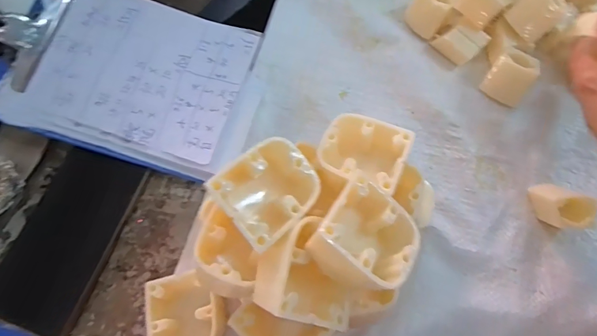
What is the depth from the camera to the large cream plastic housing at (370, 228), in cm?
23.3
